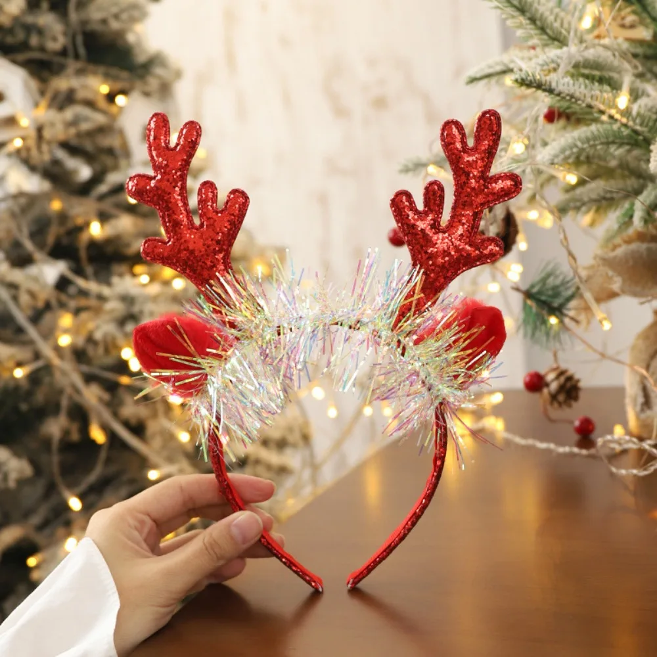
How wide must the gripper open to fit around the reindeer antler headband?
0.195 meters
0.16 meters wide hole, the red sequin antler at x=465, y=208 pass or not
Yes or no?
Yes
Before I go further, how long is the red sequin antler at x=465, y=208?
0.115 meters
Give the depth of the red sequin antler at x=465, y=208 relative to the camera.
0.631 meters
